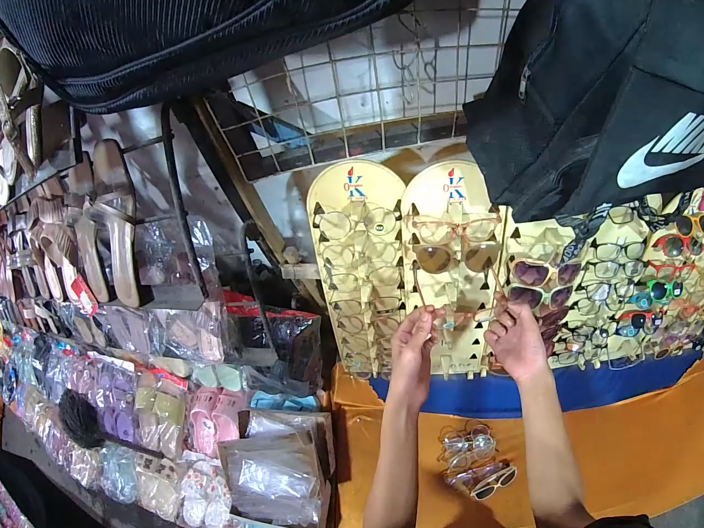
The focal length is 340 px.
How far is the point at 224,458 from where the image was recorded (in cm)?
66.7

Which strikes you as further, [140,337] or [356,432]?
[356,432]

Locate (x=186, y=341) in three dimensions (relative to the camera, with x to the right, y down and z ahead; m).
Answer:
(-0.351, 0.158, 0.635)

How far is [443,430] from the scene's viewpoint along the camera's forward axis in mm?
763

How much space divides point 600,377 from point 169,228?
1.04 m

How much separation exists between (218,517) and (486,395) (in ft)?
2.71

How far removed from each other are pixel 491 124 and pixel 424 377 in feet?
1.17

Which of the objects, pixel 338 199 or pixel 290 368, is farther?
pixel 290 368

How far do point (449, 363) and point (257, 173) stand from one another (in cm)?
56.9

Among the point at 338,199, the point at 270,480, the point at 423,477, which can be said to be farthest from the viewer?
the point at 423,477

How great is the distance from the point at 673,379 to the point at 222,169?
3.952 feet

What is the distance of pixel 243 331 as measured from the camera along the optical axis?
756 mm

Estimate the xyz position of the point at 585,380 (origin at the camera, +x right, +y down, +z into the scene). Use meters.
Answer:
(0.610, 0.317, 0.706)

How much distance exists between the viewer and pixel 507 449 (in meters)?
0.69

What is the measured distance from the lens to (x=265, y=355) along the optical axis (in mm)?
629

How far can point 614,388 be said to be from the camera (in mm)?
666

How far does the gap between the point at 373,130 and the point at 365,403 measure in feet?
2.02

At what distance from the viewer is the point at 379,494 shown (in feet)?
1.28

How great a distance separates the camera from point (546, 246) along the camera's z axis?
52.5 centimetres

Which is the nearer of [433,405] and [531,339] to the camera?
[531,339]

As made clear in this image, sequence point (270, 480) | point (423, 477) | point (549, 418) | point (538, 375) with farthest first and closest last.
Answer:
point (423, 477)
point (270, 480)
point (538, 375)
point (549, 418)

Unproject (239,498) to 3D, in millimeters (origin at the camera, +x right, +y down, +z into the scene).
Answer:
(-281, 529, 610)

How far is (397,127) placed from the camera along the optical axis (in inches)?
18.24
